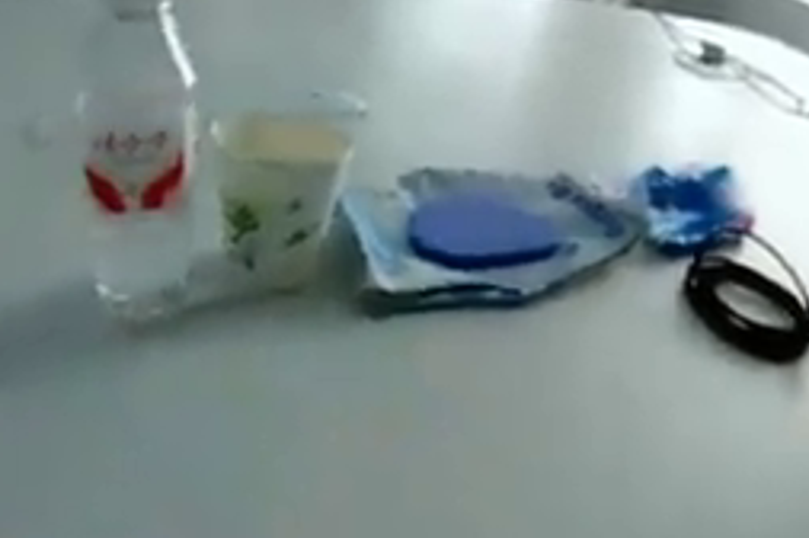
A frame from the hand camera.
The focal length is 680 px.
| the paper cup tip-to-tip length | 4in |
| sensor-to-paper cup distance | 13in |
